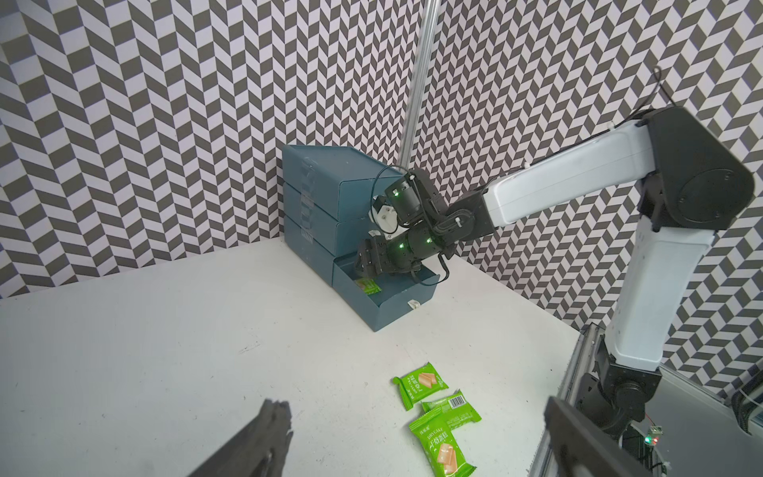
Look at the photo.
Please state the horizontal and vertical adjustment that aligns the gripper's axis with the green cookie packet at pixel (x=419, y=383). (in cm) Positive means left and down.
[-2.8, 28.2]
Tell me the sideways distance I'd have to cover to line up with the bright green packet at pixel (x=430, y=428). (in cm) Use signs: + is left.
-3.8
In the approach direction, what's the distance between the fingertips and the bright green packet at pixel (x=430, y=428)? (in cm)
16.8
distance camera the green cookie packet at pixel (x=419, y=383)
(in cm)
43.4
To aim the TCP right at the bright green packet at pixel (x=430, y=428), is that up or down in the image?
down
